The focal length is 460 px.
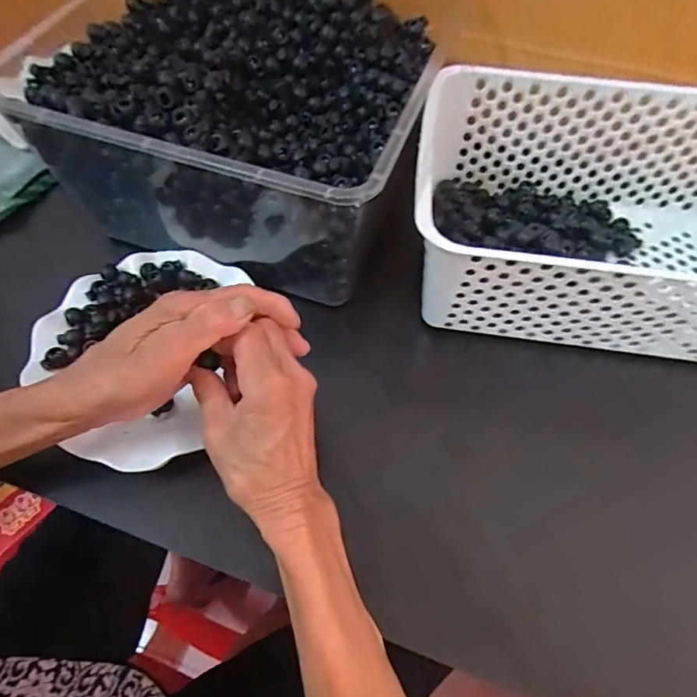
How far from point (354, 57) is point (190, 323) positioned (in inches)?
11.33

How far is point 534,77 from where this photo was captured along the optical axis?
391 millimetres

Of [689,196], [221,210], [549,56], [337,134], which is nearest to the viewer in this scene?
[221,210]

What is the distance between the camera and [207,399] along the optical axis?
0.280 meters

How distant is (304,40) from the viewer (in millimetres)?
403

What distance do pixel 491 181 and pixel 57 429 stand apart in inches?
16.89

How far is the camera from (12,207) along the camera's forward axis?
1.535 ft

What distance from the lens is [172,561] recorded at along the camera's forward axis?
0.813m

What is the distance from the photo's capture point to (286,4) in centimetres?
41.6

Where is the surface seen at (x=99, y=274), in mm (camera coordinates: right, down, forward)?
(-209, -61, 390)

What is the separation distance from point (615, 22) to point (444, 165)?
26.3 centimetres

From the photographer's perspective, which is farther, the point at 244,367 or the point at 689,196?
the point at 689,196

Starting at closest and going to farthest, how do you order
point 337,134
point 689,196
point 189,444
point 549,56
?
1. point 189,444
2. point 337,134
3. point 689,196
4. point 549,56

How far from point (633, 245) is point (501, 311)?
0.185 metres

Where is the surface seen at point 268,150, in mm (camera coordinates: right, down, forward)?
(-62, -151, 361)

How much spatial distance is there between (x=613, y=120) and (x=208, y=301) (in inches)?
14.83

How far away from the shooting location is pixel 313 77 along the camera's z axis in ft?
1.334

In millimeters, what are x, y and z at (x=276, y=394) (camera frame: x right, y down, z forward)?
(-40, 26, 254)

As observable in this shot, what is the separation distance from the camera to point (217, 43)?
43.1 cm

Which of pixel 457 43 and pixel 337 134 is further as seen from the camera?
pixel 457 43

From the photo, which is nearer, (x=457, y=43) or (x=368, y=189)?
(x=368, y=189)

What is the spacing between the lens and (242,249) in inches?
16.18

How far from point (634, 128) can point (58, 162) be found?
47.9 centimetres
